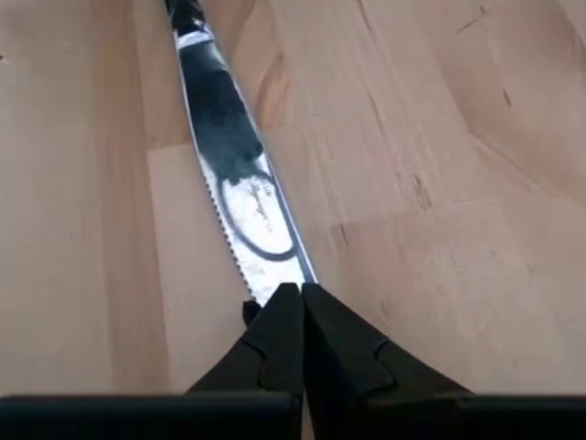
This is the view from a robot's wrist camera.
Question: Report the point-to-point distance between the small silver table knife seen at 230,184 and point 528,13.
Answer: 11.8 centimetres

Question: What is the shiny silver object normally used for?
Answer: It is normally used for cutting food.

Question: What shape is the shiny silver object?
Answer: It is long and narrow, with a slight curve.

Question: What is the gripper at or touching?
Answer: The end of a silver knife blade

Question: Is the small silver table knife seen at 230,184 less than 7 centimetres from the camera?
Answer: no

